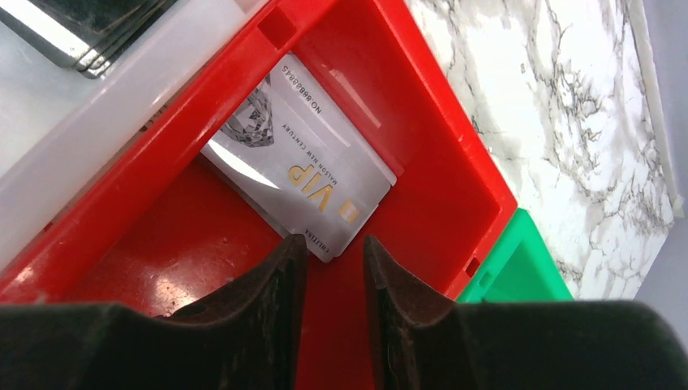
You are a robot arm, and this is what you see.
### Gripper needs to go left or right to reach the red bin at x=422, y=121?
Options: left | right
right

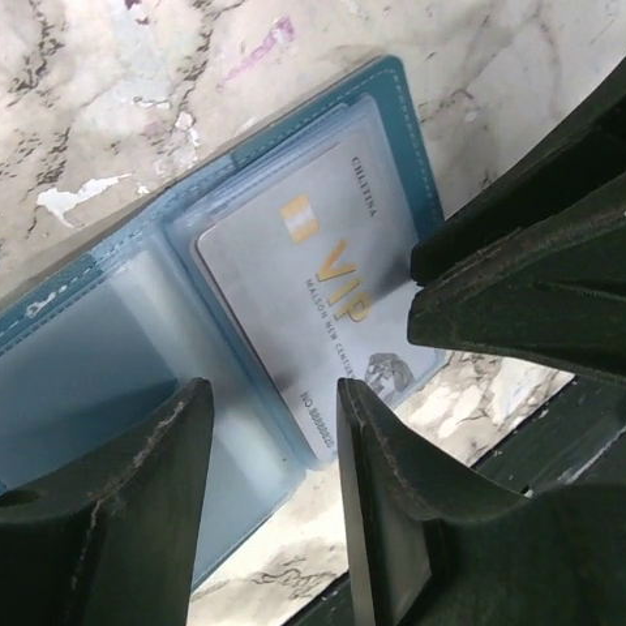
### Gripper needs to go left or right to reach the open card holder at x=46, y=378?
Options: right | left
left

